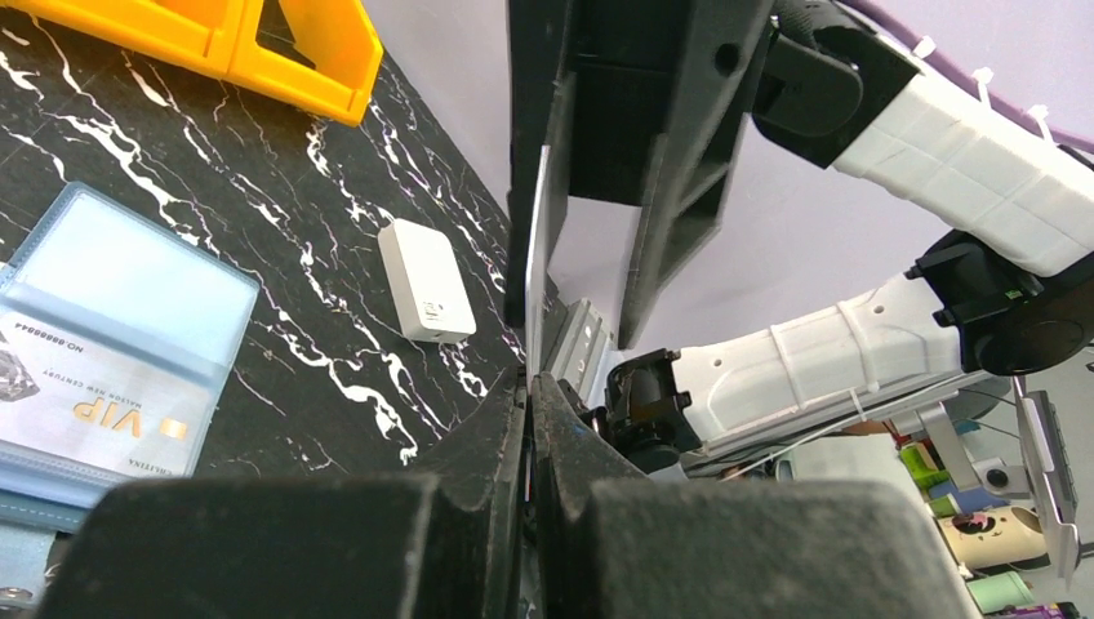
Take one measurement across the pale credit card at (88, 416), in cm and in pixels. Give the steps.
Actual span ≈ 5.3 cm
Edge pixels: (76, 461), (107, 348)
Span in the image = √((107 - 76)² + (461 - 348)²) = 117 px
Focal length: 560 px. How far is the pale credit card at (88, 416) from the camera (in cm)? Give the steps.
Distance = focal length × actual span / span in the image = 560 × 5.3 / 117 = 25.4 cm
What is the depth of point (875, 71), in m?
0.243
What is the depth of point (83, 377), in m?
0.239
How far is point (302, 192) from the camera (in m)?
0.425
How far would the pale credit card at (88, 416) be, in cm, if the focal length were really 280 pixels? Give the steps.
Distance = focal length × actual span / span in the image = 280 × 5.3 / 117 = 12.7 cm
